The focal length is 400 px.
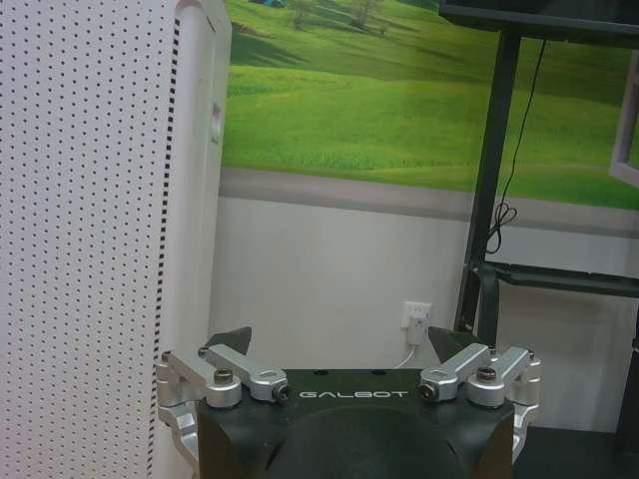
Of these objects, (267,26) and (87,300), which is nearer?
(87,300)

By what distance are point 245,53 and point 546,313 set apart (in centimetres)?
117.3

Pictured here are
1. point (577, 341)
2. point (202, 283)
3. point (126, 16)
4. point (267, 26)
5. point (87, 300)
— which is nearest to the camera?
point (126, 16)

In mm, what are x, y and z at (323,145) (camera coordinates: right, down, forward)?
(10, -279, 1116)

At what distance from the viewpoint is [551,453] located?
1.080 meters

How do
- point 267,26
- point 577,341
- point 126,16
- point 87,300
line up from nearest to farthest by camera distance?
point 126,16 < point 87,300 < point 267,26 < point 577,341

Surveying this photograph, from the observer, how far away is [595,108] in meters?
1.124

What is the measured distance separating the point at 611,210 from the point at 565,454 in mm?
717

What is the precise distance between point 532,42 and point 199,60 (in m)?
0.957

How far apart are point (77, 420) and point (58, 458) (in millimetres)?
74

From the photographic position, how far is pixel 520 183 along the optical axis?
3.759 ft

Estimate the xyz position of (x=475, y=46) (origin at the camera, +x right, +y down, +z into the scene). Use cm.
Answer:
(43.4, -55.2, 109.2)

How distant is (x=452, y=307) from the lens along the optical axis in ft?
3.905

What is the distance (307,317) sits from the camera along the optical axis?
1.183m

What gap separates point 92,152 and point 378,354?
94.1 centimetres

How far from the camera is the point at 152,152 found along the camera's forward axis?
589mm

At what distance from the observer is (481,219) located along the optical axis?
103.5 centimetres

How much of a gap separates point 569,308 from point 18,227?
1.386m

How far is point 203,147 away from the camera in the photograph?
691 mm

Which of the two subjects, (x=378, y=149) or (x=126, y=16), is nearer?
(x=126, y=16)

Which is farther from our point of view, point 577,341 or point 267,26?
point 577,341

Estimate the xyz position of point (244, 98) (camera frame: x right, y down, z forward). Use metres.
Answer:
(-0.211, -0.404, 1.091)

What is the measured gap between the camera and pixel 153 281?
2.024 feet
